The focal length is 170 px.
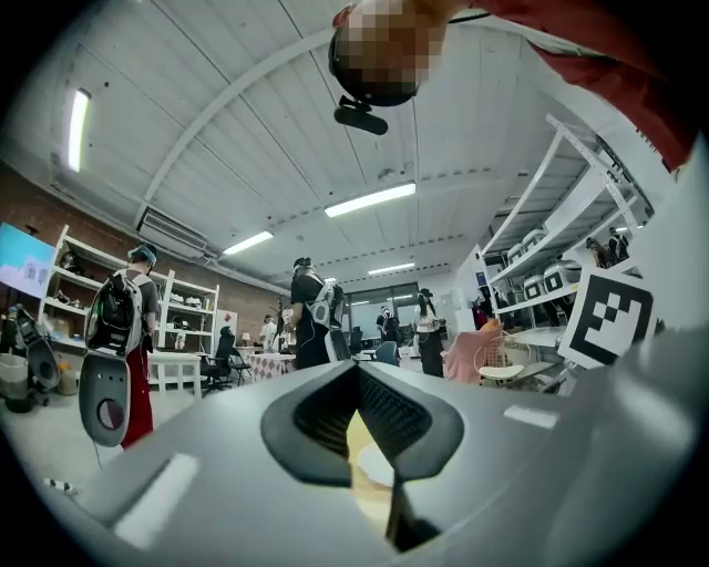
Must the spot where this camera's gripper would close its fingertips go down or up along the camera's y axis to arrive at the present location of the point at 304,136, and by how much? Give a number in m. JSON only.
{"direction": "up", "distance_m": 1.515}

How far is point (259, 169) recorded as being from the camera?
1.62 m

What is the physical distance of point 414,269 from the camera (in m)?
5.05

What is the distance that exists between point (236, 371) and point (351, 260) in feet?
12.01

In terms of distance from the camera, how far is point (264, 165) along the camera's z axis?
157.8 centimetres

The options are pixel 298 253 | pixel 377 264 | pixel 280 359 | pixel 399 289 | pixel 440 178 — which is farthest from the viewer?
pixel 399 289

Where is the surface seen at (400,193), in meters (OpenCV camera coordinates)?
(0.588, -1.017, 1.764)

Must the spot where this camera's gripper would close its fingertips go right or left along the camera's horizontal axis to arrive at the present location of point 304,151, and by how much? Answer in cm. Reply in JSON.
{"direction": "left", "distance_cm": 50.2}

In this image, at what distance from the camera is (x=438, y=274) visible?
5009mm

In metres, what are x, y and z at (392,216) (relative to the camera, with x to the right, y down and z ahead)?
(0.734, -1.100, 2.704)

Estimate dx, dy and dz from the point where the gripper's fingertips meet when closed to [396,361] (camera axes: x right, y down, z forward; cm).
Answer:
(61.0, 103.5, 195.0)

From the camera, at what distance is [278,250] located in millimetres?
3431

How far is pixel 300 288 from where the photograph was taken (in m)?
1.38

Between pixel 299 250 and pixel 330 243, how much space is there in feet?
2.39

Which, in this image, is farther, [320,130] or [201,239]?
[201,239]

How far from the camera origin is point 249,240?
2373 mm

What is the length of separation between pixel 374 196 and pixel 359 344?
431.6 centimetres

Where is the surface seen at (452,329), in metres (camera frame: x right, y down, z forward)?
(2.922, 1.398, 4.208)

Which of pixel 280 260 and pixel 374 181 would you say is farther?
pixel 280 260

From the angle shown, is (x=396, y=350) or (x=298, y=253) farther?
(x=298, y=253)

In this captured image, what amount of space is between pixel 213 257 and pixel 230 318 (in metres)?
1.32

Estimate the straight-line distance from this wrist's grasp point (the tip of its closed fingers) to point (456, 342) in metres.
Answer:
1.89

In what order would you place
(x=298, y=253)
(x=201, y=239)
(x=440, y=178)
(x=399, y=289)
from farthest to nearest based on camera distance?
(x=399, y=289), (x=298, y=253), (x=201, y=239), (x=440, y=178)

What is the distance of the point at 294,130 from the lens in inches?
49.62

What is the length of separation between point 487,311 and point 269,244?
5.95m

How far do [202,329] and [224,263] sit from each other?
5.566 ft

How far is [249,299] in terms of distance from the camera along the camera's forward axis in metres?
4.02
